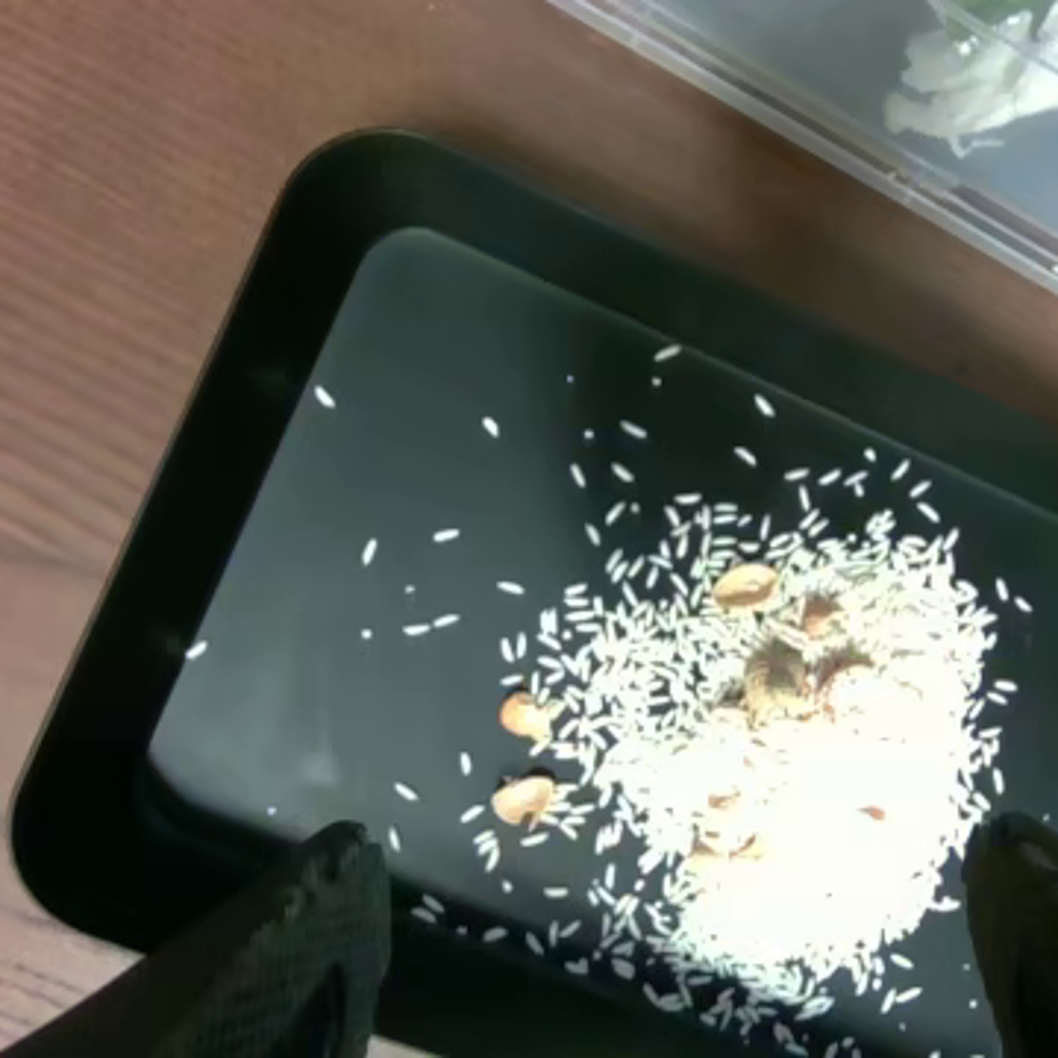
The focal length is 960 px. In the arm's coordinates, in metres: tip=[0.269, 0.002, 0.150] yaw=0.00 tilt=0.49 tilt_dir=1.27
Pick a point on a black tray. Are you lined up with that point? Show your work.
Black tray: pixel (448, 298)
Where the gripper would land: (571, 662)
Offset right in the image ≈ -0.033 m
Offset up in the image ≈ 0.093 m
Image right, in the arm's axes = (cos(yaw), sin(yaw)) = (cos(0.00), sin(0.00)) = (1.000, 0.000)
Image up, in the arm's axes = (-sin(yaw), cos(yaw)) = (0.000, 1.000)
Move = offset right × image right + offset up × image up = -0.033 × (1.000, 0.000) + 0.093 × (0.000, 1.000) = (-0.033, 0.093) m
Goal = tip + move = (0.269, 0.002) + (-0.033, 0.093) = (0.236, 0.095) m
Distance to move = √((-0.033)² + 0.093²) = 0.099 m
Lined up (within 0.02 m)? 0.099 ≥ 0.02, so no
